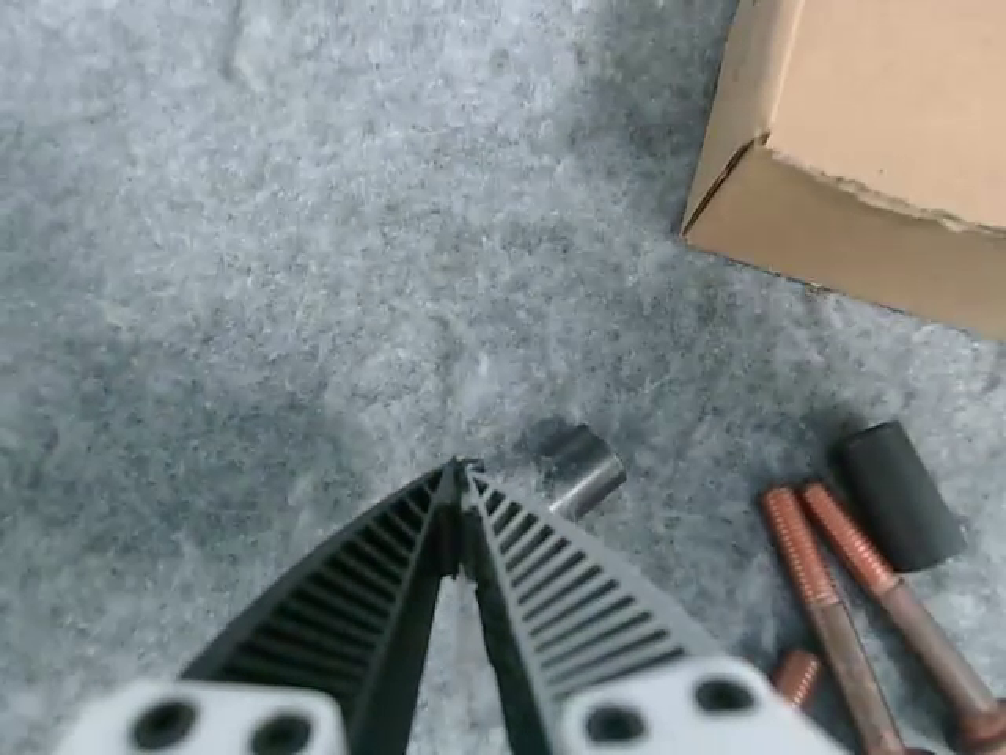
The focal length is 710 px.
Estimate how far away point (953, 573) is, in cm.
16.8
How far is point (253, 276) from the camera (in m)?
0.179
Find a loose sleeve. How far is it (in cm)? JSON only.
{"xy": [582, 469], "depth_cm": 16.0}
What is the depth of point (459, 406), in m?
0.173
